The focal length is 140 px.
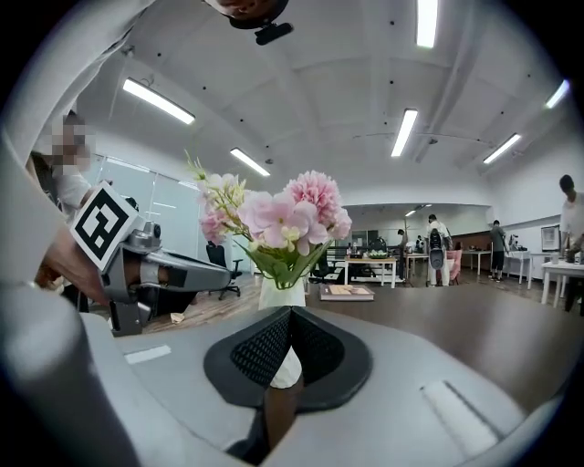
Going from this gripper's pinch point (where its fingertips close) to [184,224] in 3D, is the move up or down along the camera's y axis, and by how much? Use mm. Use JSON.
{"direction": "up", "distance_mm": 331}

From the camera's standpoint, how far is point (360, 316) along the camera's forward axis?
39.7 cm

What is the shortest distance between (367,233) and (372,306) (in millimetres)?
5956

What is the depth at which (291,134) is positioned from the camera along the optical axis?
9.449 ft

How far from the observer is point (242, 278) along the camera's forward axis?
3.840 meters

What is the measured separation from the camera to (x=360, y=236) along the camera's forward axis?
573.6cm

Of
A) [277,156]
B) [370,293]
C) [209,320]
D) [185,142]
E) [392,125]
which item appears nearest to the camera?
[370,293]

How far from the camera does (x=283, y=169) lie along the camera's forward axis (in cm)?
429.3

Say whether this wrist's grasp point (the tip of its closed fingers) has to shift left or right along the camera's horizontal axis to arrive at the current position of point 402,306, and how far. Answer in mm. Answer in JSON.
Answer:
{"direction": "right", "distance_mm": 444}

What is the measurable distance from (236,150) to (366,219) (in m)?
5.560

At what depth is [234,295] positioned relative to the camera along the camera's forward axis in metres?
2.516

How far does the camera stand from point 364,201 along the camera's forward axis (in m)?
3.390

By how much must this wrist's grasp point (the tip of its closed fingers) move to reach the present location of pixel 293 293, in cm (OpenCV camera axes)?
(0.8, 2.1, 6.9)

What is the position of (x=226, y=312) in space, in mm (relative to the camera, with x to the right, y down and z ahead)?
(-971, 1100, 1769)

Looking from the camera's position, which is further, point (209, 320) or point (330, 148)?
point (330, 148)

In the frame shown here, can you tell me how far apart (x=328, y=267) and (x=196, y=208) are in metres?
3.295

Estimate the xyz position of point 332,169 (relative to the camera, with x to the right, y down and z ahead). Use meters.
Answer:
(1.186, -2.046, 3.788)

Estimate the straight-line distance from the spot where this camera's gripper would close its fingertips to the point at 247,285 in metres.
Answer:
3.550

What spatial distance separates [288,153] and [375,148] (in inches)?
93.28

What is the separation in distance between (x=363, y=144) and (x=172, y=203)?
15.318 ft

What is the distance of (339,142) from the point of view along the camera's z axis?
3032 millimetres

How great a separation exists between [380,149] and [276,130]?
2722 millimetres

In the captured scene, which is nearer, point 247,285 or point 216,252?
point 216,252

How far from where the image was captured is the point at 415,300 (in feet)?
1.486

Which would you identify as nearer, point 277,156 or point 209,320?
point 209,320

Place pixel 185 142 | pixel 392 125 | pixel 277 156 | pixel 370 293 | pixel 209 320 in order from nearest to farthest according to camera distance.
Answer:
pixel 370 293 < pixel 209 320 < pixel 392 125 < pixel 185 142 < pixel 277 156

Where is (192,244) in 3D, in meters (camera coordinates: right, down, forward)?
(-2.246, 0.163, 2.675)
